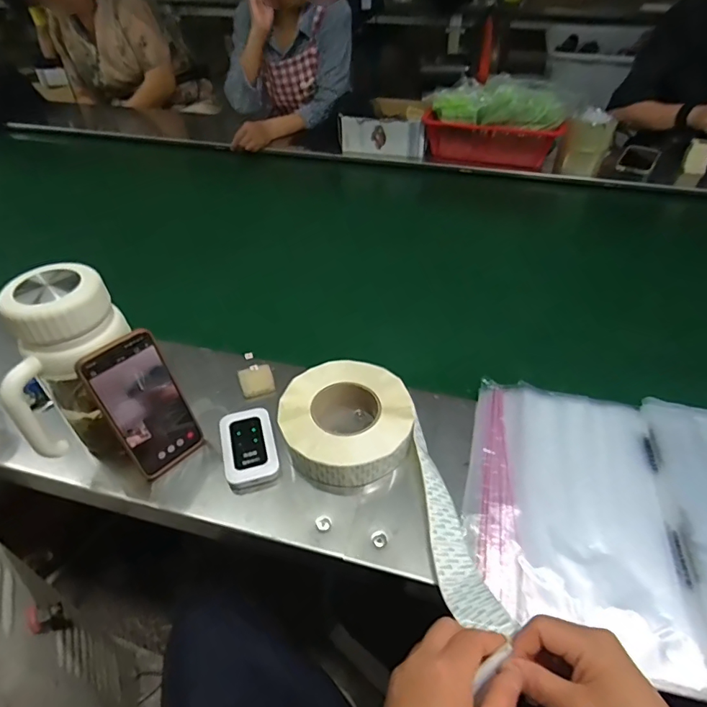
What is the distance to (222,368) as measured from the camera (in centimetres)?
63.6

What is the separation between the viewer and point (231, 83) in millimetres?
1347

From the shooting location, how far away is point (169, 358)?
64.0 centimetres

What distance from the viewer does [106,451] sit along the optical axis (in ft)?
1.80

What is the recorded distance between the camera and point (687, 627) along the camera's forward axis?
1.276 feet

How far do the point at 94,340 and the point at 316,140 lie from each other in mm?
1136

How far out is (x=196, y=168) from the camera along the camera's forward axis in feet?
4.26

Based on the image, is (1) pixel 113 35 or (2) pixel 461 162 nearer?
(2) pixel 461 162

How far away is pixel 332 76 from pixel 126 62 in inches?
27.74

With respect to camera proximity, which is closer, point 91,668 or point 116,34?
point 91,668

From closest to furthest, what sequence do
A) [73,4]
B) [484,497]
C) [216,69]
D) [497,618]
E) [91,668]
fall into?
[497,618]
[484,497]
[91,668]
[73,4]
[216,69]

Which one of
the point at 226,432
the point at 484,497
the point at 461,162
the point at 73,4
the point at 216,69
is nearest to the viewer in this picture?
the point at 484,497

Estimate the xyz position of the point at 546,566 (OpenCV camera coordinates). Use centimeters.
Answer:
(18.3, 20.2, 43.7)

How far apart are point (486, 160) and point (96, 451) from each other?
1.08m

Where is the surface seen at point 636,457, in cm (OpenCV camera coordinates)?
(31.6, 11.6, 51.7)

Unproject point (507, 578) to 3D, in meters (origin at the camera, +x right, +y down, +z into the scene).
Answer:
(0.141, 0.207, 0.425)

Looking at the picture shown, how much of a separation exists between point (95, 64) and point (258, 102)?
2.047ft

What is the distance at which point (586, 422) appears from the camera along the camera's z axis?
0.55 metres

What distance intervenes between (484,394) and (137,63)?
62.88 inches

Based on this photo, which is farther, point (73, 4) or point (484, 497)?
point (73, 4)

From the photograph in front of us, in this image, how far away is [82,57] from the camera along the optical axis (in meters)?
1.52

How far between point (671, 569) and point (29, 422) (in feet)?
2.03

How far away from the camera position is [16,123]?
4.843 ft
